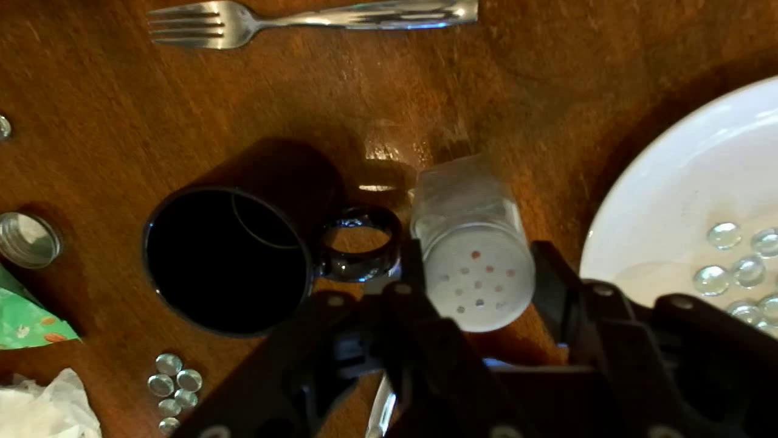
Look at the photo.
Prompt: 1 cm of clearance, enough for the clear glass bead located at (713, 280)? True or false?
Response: false

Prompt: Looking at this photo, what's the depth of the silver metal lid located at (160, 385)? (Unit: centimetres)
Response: 35.8 cm

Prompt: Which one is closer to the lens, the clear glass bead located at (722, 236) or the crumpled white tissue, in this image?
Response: the clear glass bead

